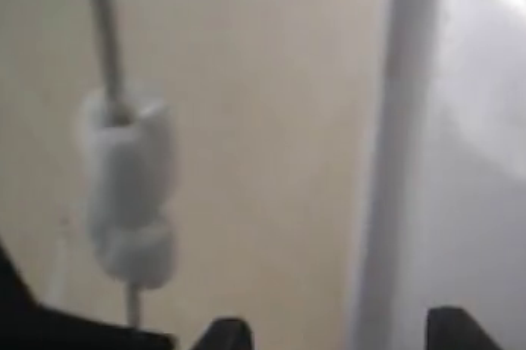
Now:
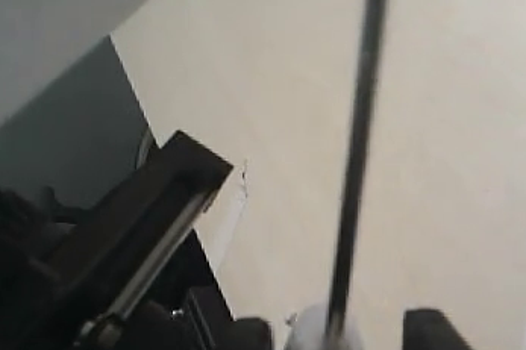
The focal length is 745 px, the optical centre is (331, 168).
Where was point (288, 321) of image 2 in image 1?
out of view
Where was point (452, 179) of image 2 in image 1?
[260, 209]
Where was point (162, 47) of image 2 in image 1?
out of view
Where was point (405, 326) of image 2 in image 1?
on the gripper
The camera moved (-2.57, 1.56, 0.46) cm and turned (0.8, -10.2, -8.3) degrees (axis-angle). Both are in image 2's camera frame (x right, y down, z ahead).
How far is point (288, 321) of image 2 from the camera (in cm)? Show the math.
Same point in image 1: out of view, so can't triangulate
Depth ≈ 38.6 cm
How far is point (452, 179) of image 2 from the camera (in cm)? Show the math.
Same point in image 1: (260, 209)
Lens distortion: small
Corrected for the turn = (260, 209) rotated by (-0.8, 10.2, 8.3) degrees = (387, 218)
Shift in x = 387 - 452 = -65 px
Pixels from centre = 387 - 331 = 56 px
Depth = (focal length · move right - pixels from centre · move ahead) / shift = (745 · (-2.57) - 56 · 0.46) / (-65) = (-1914.65 - 25.76) / (-65) = -1940.41 / (-65) = 29.9 cm
